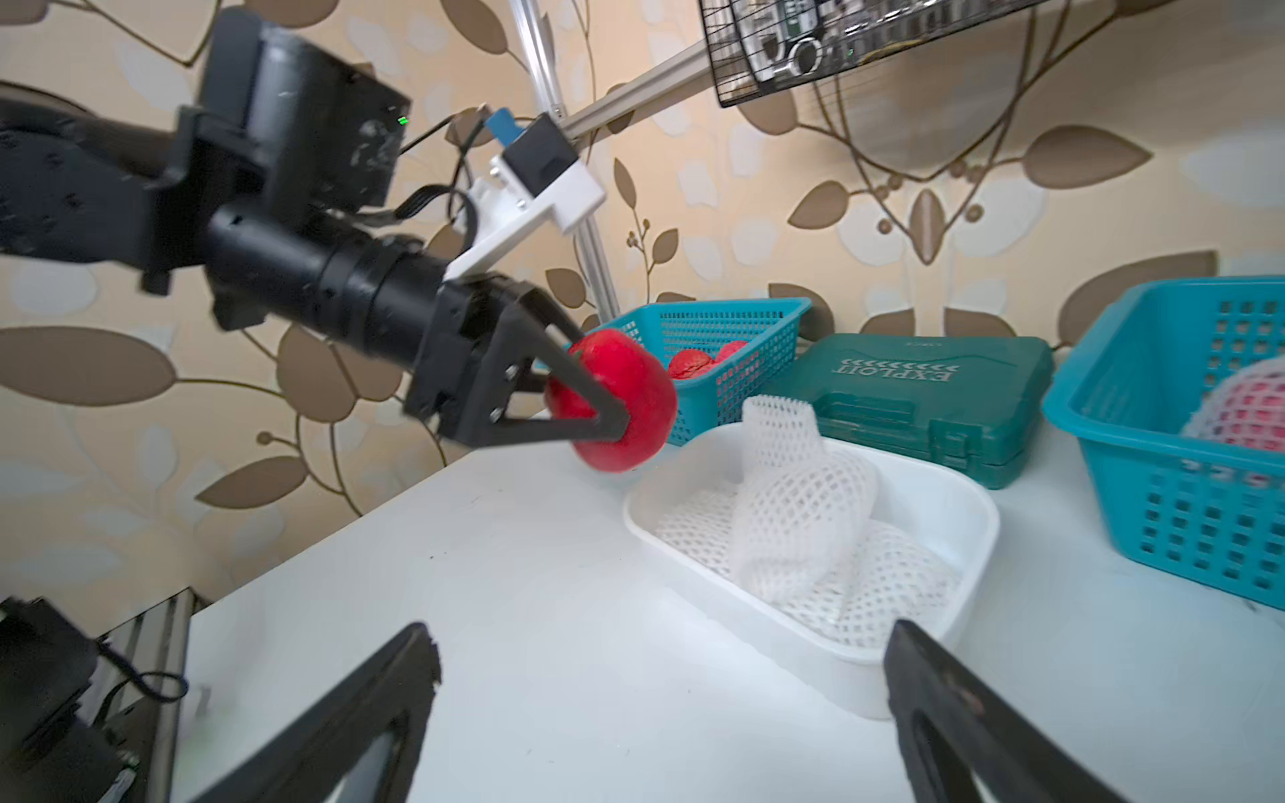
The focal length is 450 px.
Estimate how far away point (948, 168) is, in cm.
46.7
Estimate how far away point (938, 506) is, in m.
0.316
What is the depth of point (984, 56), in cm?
41.4
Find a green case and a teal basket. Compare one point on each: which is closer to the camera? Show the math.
Green case: pixel (939, 399), depth ≈ 39.9 cm
Teal basket: pixel (1184, 511), depth ≈ 24.5 cm
Depths: 24.5 < 39.9
Closer: teal basket
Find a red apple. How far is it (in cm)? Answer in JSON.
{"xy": [618, 361], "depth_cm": 25.4}
